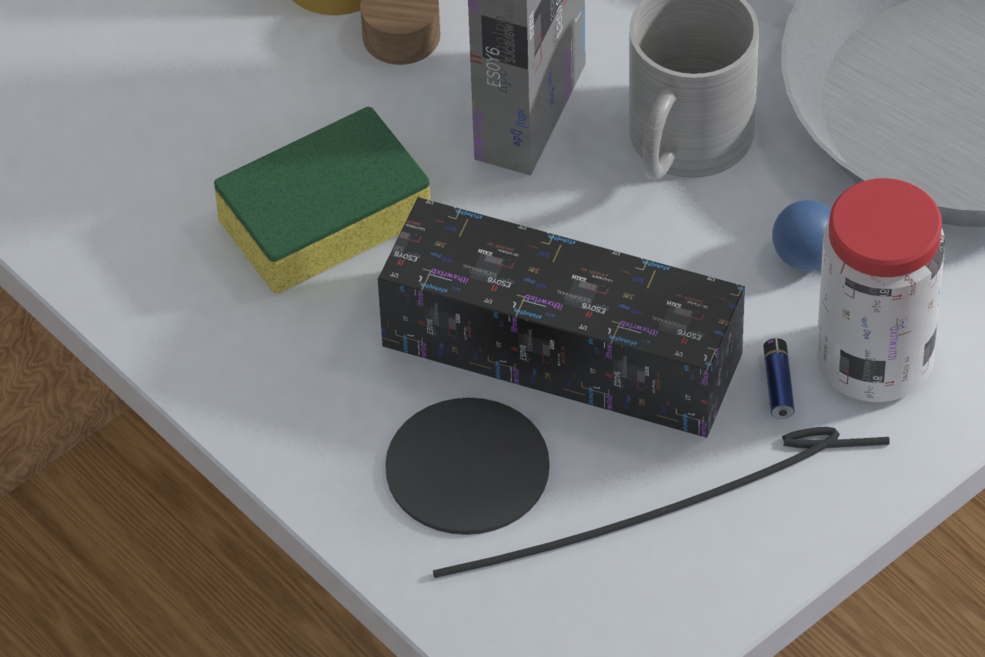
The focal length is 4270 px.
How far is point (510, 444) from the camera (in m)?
2.516
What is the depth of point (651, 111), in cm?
257.4
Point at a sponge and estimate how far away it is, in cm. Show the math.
Pixel: (320, 199)
Endpoints: (235, 242), (410, 156)
Apparent span = sqrt((410 - 235)^2 + (242 - 156)^2) = 195 px
Actual span ≈ 11.9 cm
Distance from the camera = focal length * actual span / apparent span = 4270 * 11.9 / 195 = 260.6 cm
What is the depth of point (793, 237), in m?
2.566
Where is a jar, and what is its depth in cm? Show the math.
Pixel: (879, 290)
Endpoints: (821, 286), (940, 293)
Apparent span = sqrt((940 - 821)^2 + (293 - 286)^2) = 119 px
Actual span ≈ 6.9 cm
Distance from the camera = focal length * actual span / apparent span = 4270 * 6.9 / 119 = 247.6 cm
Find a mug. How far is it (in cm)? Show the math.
Pixel: (692, 85)
Endpoints: (629, 90), (756, 90)
Apparent span = 756 - 629 = 127 px
Actual span ≈ 7.7 cm
Distance from the camera = focal length * actual span / apparent span = 4270 * 7.7 / 127 = 258.9 cm
